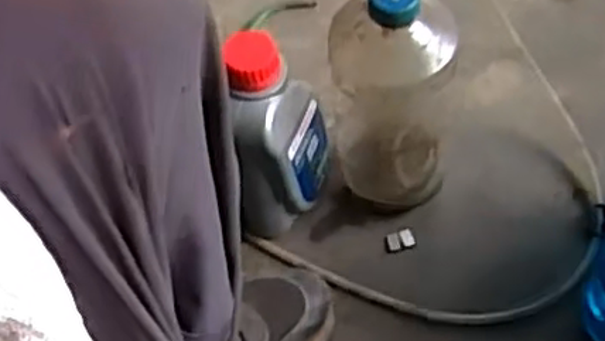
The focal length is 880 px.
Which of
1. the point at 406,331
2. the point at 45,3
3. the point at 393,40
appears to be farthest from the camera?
the point at 406,331

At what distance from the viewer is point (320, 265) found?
2.721 ft

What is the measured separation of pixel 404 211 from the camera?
2.767 ft

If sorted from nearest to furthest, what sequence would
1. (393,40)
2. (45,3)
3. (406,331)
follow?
(45,3)
(393,40)
(406,331)

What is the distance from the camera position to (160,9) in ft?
1.036

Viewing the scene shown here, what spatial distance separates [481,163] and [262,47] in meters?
0.290

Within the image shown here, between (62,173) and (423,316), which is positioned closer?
(62,173)

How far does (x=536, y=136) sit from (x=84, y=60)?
66.5 centimetres

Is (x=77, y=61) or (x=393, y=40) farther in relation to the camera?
(x=393, y=40)

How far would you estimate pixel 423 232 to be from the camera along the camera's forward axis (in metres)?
0.835

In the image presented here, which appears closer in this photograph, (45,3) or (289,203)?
(45,3)

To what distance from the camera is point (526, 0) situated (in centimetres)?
98.3

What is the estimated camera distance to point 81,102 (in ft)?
0.934

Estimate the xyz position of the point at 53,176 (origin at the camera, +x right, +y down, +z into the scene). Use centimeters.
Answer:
(-8.0, 0.2, 29.2)

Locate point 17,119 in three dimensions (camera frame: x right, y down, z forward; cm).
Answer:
(-8.8, -1.5, 28.1)

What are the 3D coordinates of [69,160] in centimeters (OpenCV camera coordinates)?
(-7.5, -0.3, 29.1)

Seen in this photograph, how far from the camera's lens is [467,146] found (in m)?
0.888

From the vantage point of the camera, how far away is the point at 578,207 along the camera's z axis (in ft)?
2.737

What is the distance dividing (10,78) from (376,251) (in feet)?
1.926

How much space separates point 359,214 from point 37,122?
59.5 centimetres

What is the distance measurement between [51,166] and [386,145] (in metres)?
0.496

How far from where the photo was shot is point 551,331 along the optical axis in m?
0.762

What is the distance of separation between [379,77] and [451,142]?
23.7 cm
